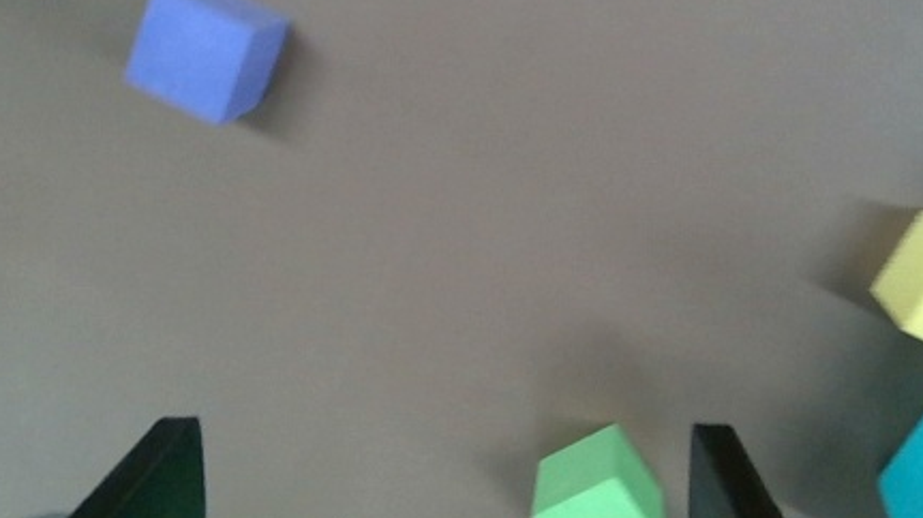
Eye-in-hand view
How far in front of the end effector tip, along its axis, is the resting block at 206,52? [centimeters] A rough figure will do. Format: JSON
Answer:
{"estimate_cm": 32}
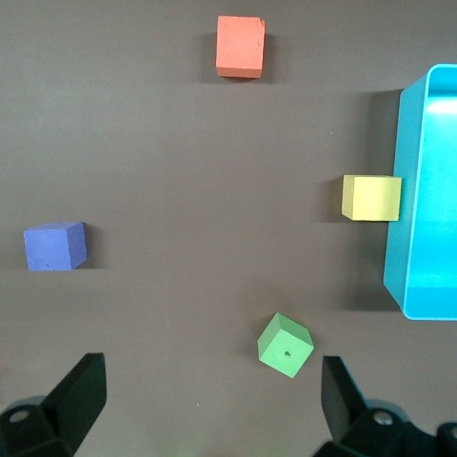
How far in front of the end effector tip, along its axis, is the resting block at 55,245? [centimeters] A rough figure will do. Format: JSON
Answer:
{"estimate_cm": 36}
